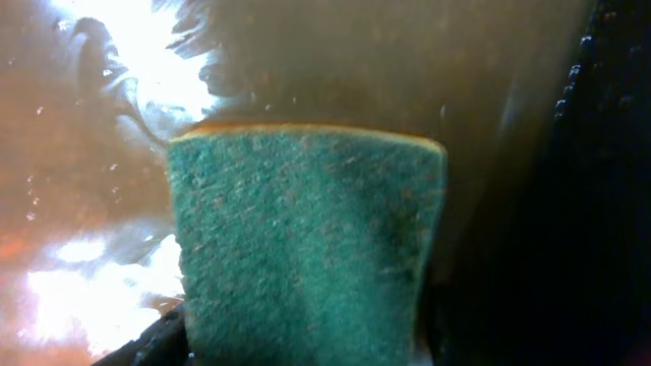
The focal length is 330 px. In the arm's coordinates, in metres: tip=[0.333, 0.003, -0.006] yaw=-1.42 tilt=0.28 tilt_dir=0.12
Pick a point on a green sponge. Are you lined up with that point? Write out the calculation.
Green sponge: pixel (305, 244)
Going straight down, the gripper lands at: (322, 300)
Gap right in the picture ≈ -0.003 m
Gap up in the picture ≈ 0.025 m
Picture right, in the arm's axes = (cos(yaw), sin(yaw)) = (cos(-1.42), sin(-1.42)) = (0.150, -0.989)
Picture up, in the arm's axes = (-sin(yaw), cos(yaw)) = (0.989, 0.150)
Move = gap right × picture right + gap up × picture up = -0.003 × (0.150, -0.989) + 0.025 × (0.989, 0.150) = (0.024, 0.007) m
Target = tip + move = (0.333, 0.003) + (0.024, 0.007) = (0.357, 0.010) m
Length of the move = √(0.024² + 0.007²) = 0.025 m
Lined up (within 0.02 m)? 0.025 ≥ 0.02, so no
